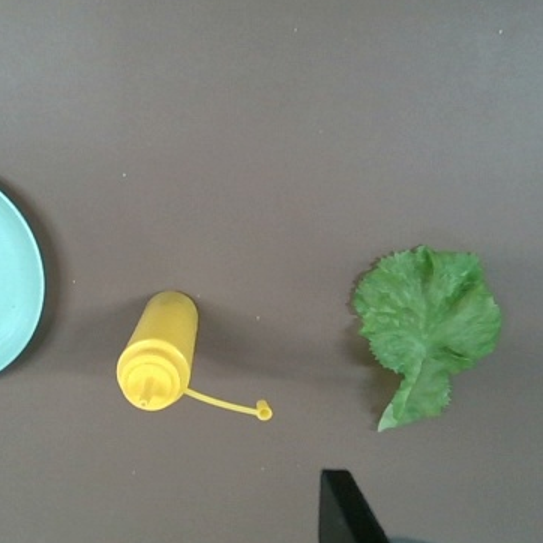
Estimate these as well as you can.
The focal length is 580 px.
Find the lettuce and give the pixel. (426,317)
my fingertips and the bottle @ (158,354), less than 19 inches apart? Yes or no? yes
